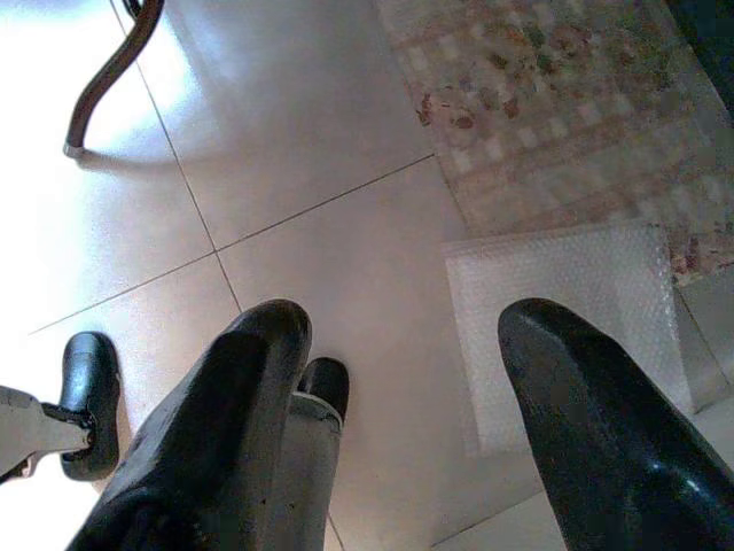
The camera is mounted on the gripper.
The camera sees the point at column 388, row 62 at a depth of 27.8 inches.
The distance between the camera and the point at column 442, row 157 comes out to 27.4 inches.
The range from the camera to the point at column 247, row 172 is 26.7 inches.
